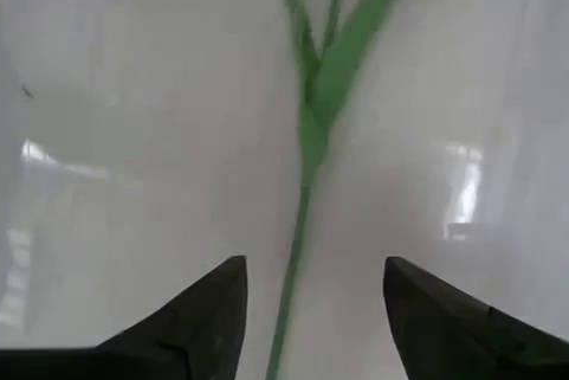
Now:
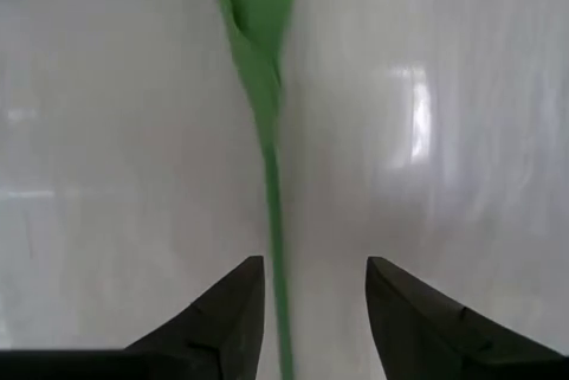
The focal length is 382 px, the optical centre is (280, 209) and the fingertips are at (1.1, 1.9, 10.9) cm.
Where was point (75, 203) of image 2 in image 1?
[123, 187]
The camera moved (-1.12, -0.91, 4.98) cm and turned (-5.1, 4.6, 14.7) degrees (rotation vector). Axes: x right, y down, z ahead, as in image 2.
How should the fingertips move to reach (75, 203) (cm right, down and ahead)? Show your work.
Match in image 1: (123, 187)
Lens distortion: small
With the camera's turn undone = (123, 187) rotated by (5.1, -4.6, -14.7) degrees = (80, 198)
Parallax in x = 80 - 75 = 5 px, too small to triangulate
Depth ≈ 13.3 cm
Right of the camera = (x - centre x) · depth / focal length = (75 - 280) · 13.3 / 382 = -7.1 cm
Down from the camera = (y - centre y) · depth / focal length = (203 - 209) · 13.3 / 382 = -0.2 cm
From the fingertips = (right, down, depth) - fingertips = (-7.1, -0.2, 13.3) - (1.1, 1.9, 10.9) = (-8.2, -2.1, 2.4) cm
Between the fingers? no
